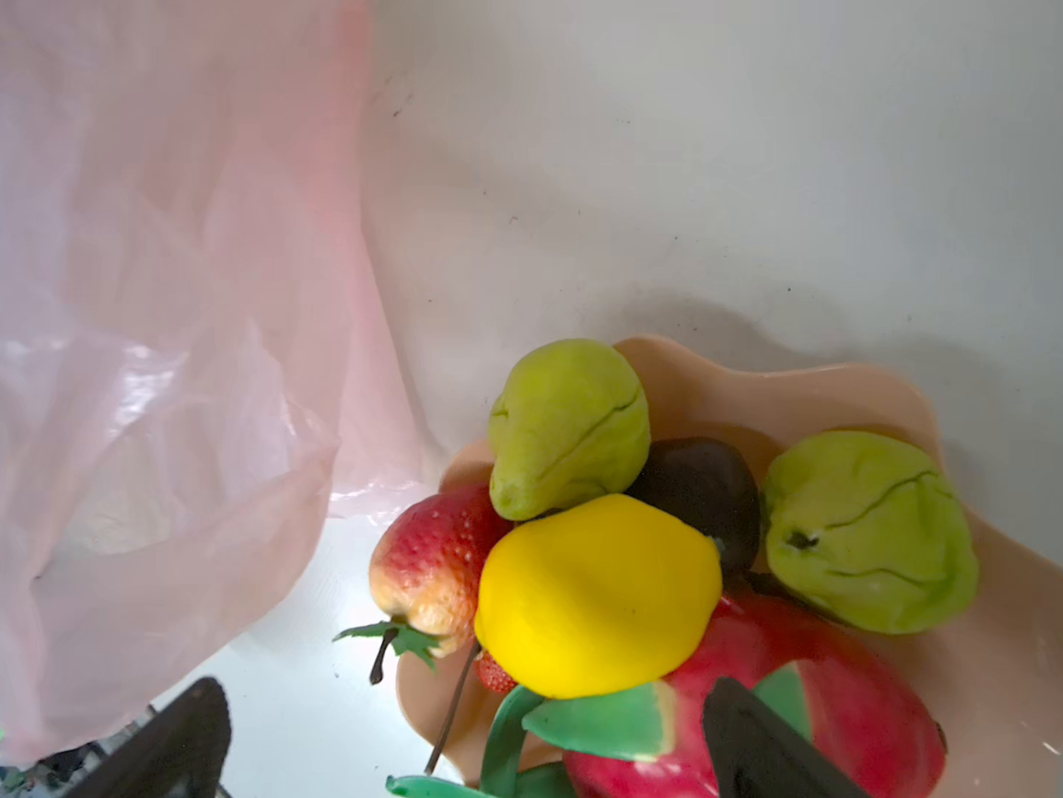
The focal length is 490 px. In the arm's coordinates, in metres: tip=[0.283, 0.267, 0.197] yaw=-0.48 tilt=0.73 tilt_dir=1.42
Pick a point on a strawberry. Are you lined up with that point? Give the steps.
Strawberry: at (430, 552)
Going straight down, the gripper lands at: (515, 638)
Gap right in the picture ≈ -0.034 m
Gap up in the picture ≈ 0.025 m
Picture right, in the arm's axes = (cos(yaw), sin(yaw)) = (cos(-0.48), sin(-0.48)) = (0.887, -0.462)
Picture up, in the arm's axes = (-sin(yaw), cos(yaw)) = (0.462, 0.887)
Move = gap right × picture right + gap up × picture up = -0.034 × (0.887, -0.462) + 0.025 × (0.462, 0.887) = (-0.019, 0.038) m
Goal = tip + move = (0.283, 0.267) + (-0.019, 0.038) = (0.264, 0.305) m
Length of the move = √((-0.019)² + 0.038²) = 0.042 m
Lined up (within 0.02 m)? 0.042 ≥ 0.02, so no
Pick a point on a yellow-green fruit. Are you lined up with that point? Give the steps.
Yellow-green fruit: at (601, 582)
Going straight down, the gripper lands at: (515, 638)
Gap right in the picture ≈ 0.028 m
Gap up in the picture ≈ 0.017 m
Picture right, in the arm's axes = (cos(yaw), sin(yaw)) = (cos(-0.48), sin(-0.48)) = (0.887, -0.462)
Picture up, in the arm's axes = (-sin(yaw), cos(yaw)) = (0.462, 0.887)
Move = gap right × picture right + gap up × picture up = 0.028 × (0.887, -0.462) + 0.017 × (0.462, 0.887) = (0.033, 0.002) m
Goal = tip + move = (0.283, 0.267) + (0.033, 0.002) = (0.316, 0.269) m
Length of the move = √(0.033² + 0.002²) = 0.033 m
Lined up (within 0.02 m)? 0.033 ≥ 0.02, so no
